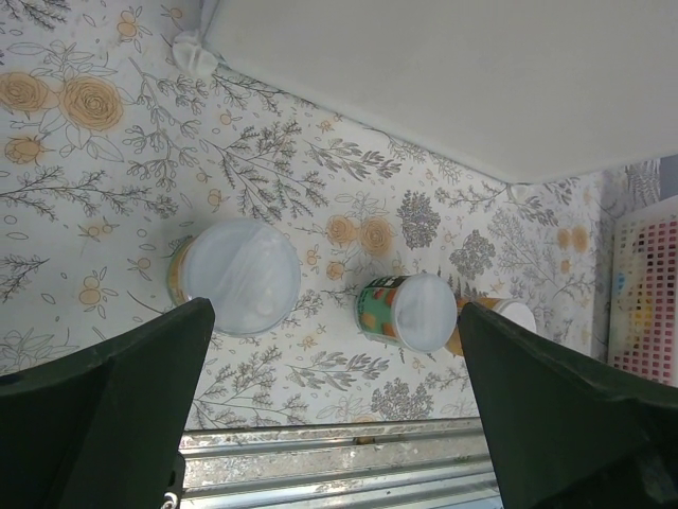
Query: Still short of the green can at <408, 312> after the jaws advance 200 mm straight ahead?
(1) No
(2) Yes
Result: (1) No
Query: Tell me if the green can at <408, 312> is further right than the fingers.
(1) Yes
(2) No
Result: (1) Yes
